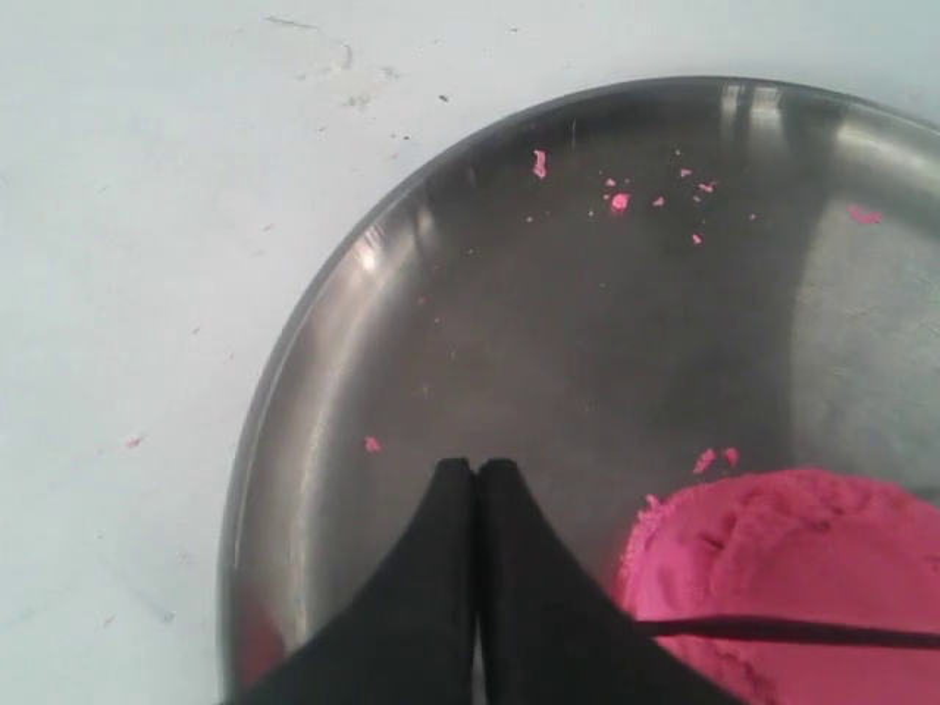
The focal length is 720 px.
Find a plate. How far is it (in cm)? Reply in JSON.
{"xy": [589, 322], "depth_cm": 19.6}
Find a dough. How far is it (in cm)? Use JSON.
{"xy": [793, 552], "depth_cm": 13.3}
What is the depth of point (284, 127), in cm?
22.2
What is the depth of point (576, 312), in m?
0.197
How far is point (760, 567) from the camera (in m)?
0.132
